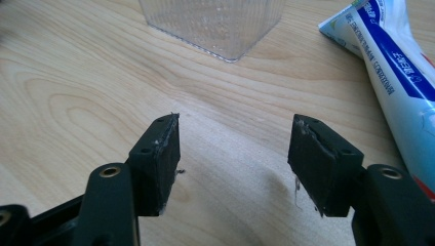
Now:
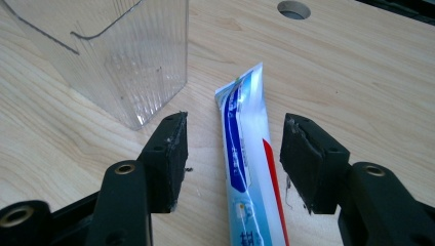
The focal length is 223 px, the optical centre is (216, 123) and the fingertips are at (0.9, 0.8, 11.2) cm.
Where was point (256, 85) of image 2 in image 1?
out of view
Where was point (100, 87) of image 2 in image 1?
out of view
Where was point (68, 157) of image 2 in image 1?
[155, 88]
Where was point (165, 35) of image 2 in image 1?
out of view
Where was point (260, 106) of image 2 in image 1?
[403, 20]
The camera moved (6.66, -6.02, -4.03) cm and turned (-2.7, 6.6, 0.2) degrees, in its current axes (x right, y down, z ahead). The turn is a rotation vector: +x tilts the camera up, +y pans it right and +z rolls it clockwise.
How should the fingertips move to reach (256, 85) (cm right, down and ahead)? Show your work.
Same point in image 1: out of view, so can't triangulate
Depth by eye ~ 19.3 cm
Right of the camera = (x - centre x) * depth / focal length = (256 - 216) * 19.3 / 223 = 3.5 cm
Down from the camera = (y - centre y) * depth / focal length = (85 - 123) * 19.3 / 223 = -3.3 cm
Offset = (right, down, depth) - fingertips = (3.5, -3.3, 19.3) - (0.9, 0.8, 11.2) = (2.6, -4.1, 8.1) cm
Is that point where the fingertips would close? no
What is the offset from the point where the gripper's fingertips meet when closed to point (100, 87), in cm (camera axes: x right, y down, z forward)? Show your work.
Same point in image 1: out of view, so can't triangulate
Depth by eye ~ 16.4 cm
Right of the camera = (x - centre x) * depth / focal length = (100 - 216) * 16.4 / 223 = -8.5 cm
Down from the camera = (y - centre y) * depth / focal length = (87 - 123) * 16.4 / 223 = -2.6 cm
Offset = (right, down, depth) - fingertips = (-8.5, -2.6, 16.4) - (0.9, 0.8, 11.2) = (-9.4, -3.4, 5.2) cm
Is that point where the fingertips would close? no
